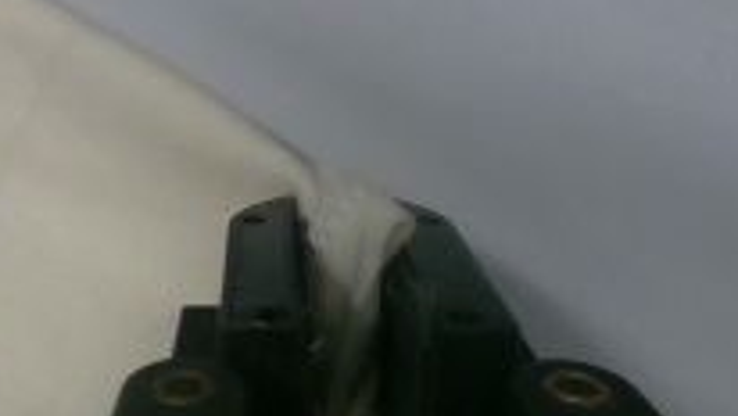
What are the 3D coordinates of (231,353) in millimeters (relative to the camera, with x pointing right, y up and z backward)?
(-13, -14, -73)

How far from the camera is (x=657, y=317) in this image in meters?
0.117

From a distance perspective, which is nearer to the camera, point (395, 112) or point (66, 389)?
point (66, 389)

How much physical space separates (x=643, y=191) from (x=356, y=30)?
5.4 centimetres

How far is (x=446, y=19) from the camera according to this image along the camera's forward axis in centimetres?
14.1

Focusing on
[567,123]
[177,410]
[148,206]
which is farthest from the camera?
[567,123]

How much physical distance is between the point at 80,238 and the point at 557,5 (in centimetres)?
9.1

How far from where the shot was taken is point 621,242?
12.2 cm

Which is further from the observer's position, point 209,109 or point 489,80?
point 489,80

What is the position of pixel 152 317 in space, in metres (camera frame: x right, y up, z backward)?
(-0.027, -0.014, -0.095)

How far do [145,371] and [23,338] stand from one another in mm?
53

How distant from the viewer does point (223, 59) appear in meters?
0.136

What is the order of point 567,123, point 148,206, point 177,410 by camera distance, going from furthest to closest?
point 567,123 > point 148,206 > point 177,410

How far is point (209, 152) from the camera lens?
107mm

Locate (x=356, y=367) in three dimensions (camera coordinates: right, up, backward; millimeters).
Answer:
(-2, -18, -87)

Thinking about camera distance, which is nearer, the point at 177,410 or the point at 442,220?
the point at 177,410

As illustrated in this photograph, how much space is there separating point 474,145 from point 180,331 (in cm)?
6.3

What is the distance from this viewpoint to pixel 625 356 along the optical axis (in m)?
0.114

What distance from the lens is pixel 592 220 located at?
4.86 inches

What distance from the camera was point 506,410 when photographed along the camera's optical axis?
7.2cm

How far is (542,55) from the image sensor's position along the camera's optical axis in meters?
0.138
